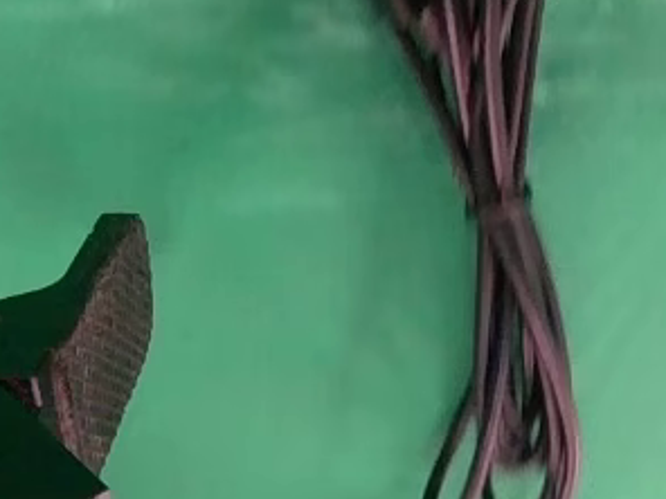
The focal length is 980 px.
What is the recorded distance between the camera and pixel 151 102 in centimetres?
16.2

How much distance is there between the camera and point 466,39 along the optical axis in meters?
0.16

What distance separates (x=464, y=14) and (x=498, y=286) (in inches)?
2.09

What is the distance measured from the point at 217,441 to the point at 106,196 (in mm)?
55

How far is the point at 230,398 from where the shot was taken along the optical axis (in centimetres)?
18.9

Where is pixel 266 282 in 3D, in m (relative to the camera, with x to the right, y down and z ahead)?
(-0.012, 0.006, 0.179)

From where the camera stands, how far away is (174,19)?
6.15 inches

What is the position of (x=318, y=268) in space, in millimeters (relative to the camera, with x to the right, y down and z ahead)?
(-2, 3, 180)

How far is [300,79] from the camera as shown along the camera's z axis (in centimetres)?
16.3

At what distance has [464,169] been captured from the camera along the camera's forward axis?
170 mm

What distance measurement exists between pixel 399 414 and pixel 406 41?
0.08 meters

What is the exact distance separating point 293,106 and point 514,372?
7.0 centimetres

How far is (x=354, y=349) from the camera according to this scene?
0.19 metres

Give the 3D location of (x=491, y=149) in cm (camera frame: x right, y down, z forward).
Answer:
(2.7, -1.7, 16.6)

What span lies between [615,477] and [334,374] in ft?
0.23

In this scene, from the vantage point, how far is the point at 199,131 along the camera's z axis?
0.17 metres

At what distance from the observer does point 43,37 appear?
0.508 feet
